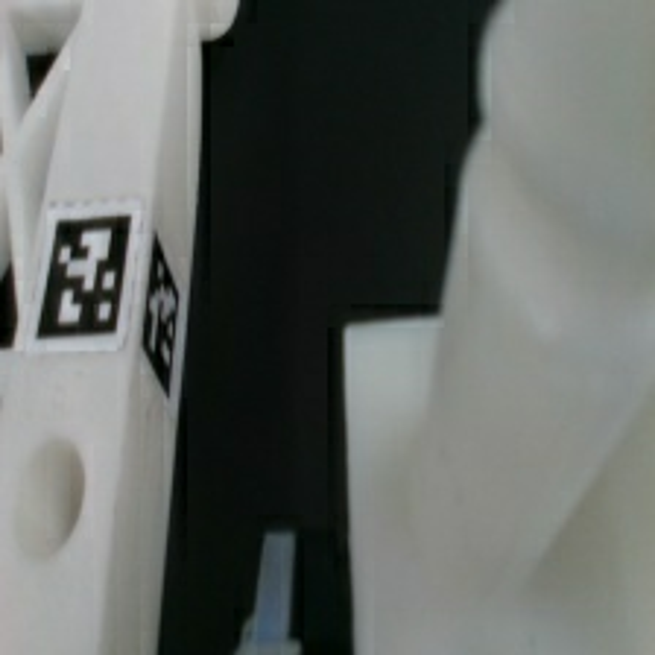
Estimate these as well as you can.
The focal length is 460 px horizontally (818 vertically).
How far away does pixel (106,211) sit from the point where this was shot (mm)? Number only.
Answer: 122
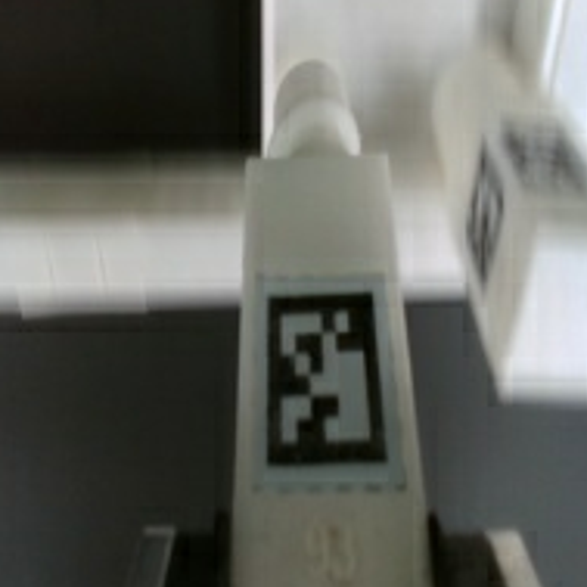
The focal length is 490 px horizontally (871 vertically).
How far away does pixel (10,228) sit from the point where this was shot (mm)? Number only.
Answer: 189
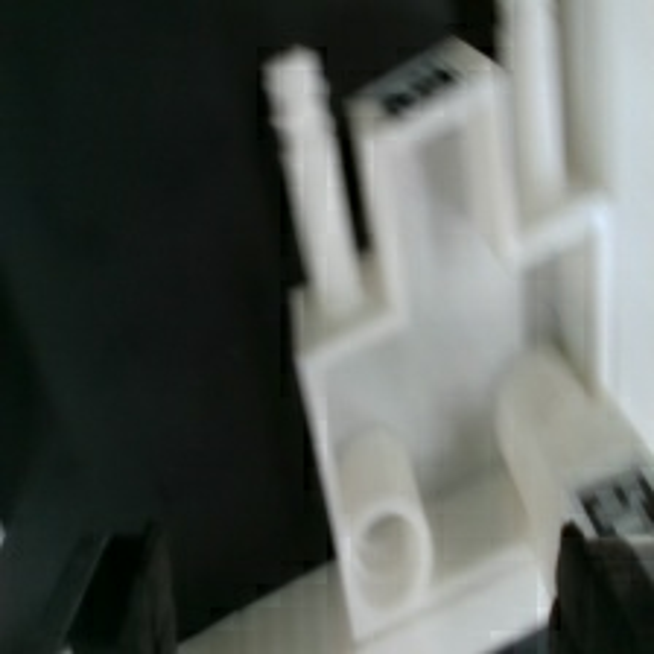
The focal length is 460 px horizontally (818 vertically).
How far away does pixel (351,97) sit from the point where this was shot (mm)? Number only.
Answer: 155
